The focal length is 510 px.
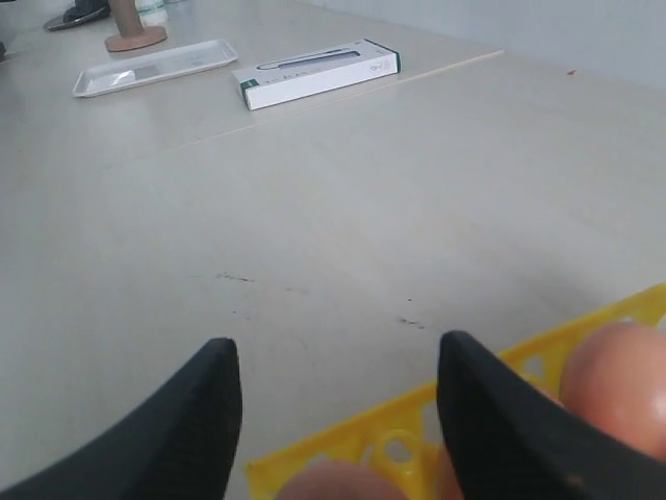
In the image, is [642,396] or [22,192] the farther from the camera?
[22,192]

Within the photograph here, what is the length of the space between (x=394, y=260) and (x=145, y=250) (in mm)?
185

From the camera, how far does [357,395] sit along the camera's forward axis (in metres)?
0.241

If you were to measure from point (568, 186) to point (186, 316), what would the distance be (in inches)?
10.81

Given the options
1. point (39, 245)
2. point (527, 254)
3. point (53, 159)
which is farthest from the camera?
point (53, 159)

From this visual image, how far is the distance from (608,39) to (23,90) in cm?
86.5

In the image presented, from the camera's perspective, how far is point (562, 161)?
0.398 m

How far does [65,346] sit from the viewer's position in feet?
0.992

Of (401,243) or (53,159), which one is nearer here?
(401,243)

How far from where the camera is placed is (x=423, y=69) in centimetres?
63.7

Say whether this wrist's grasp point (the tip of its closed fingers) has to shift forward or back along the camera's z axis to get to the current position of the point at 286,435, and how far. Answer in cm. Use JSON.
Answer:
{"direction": "forward", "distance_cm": 10.9}

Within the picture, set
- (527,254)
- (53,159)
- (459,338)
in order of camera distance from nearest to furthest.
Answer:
(459,338) → (527,254) → (53,159)

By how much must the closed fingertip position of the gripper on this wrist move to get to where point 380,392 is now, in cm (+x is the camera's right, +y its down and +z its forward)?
(2.1, 4.3, 12.1)

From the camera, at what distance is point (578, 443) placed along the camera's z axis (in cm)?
7.3

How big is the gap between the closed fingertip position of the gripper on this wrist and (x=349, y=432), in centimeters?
9.0

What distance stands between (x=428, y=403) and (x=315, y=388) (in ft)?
0.186

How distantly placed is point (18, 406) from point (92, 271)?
11.6 centimetres

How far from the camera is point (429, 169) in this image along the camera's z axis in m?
0.419

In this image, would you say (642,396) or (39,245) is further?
(39,245)

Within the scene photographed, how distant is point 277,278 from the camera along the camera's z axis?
32.6 centimetres

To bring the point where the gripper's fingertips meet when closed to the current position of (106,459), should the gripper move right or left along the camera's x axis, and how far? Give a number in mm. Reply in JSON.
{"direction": "left", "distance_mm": 32}

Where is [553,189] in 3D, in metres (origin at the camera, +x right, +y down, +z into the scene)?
(0.158, -0.029, 0.367)

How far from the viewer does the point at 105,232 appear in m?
0.409

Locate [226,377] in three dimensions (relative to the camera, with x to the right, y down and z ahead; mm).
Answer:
(-21, 30, 105)

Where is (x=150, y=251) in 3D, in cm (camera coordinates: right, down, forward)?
(-13.2, 1.6, 37.6)

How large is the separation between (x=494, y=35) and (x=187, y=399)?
26.28 inches

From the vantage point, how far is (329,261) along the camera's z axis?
0.333m
